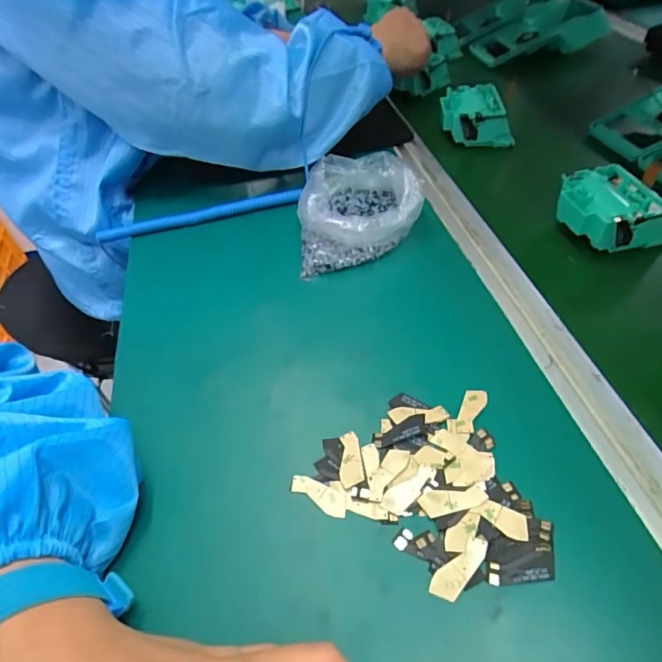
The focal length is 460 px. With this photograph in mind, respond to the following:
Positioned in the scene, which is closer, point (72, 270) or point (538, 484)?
point (538, 484)

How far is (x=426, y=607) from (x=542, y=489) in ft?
0.302

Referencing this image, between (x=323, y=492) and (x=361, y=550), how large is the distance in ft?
0.127

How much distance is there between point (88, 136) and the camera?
1.513 ft

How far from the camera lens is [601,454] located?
27.2 cm

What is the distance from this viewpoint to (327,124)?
1.557ft

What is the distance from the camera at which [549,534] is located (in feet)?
0.805

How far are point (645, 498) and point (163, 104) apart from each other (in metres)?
0.467

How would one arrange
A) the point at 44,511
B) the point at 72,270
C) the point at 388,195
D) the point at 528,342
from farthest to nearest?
the point at 72,270, the point at 388,195, the point at 528,342, the point at 44,511

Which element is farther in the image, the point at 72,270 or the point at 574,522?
the point at 72,270

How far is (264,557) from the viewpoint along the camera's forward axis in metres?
0.254

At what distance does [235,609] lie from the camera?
0.239 meters

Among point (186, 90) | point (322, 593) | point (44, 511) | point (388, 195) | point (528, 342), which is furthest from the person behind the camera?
point (388, 195)

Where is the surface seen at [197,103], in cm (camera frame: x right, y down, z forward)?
(-11.6, -19.9, 40.0)

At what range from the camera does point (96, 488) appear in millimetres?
245

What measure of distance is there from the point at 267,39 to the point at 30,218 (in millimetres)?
320

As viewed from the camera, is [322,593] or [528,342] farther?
[528,342]

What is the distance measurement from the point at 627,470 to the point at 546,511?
0.187ft

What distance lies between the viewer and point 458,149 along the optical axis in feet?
1.842

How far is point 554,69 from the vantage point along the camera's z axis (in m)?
0.741

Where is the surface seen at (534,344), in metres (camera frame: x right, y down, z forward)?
(0.148, 0.009, 0.332)

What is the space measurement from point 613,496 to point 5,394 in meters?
0.346

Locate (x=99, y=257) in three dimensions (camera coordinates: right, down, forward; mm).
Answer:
(-261, -83, 515)
